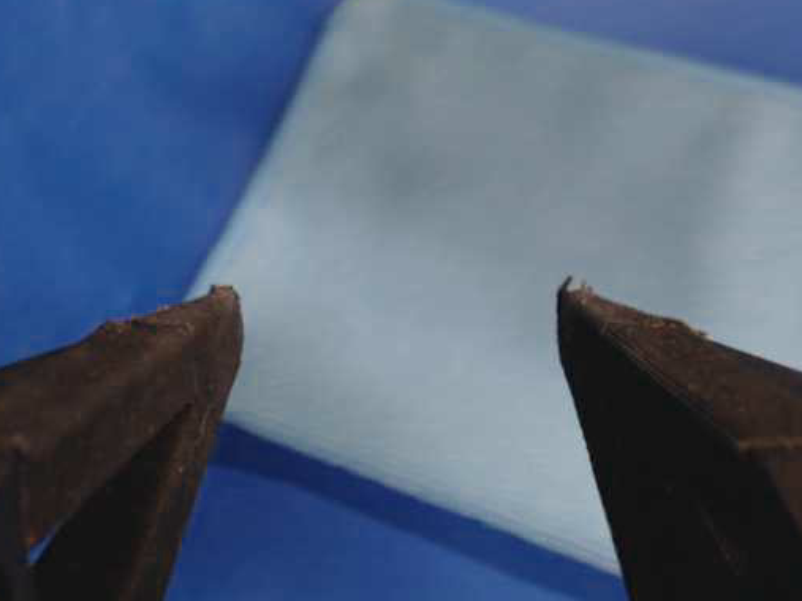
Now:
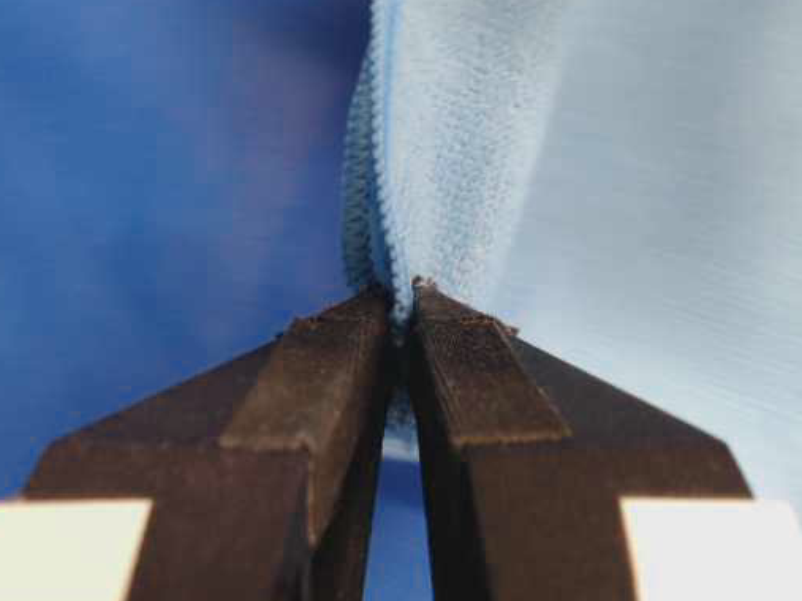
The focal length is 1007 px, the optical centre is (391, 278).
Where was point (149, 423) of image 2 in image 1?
on the gripper
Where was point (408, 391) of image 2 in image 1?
on the gripper
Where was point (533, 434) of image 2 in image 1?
on the gripper
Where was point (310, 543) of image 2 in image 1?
on the gripper
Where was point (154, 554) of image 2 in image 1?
on the gripper
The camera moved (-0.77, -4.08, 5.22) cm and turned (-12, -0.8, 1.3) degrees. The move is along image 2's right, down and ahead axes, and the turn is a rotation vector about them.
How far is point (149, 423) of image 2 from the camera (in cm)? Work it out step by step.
In image 1: it moves with the camera, so can't triangulate
Estimated depth ≈ 9.9 cm
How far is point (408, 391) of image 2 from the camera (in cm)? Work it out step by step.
In image 1: it moves with the camera, so can't triangulate
Estimated depth ≈ 15.6 cm
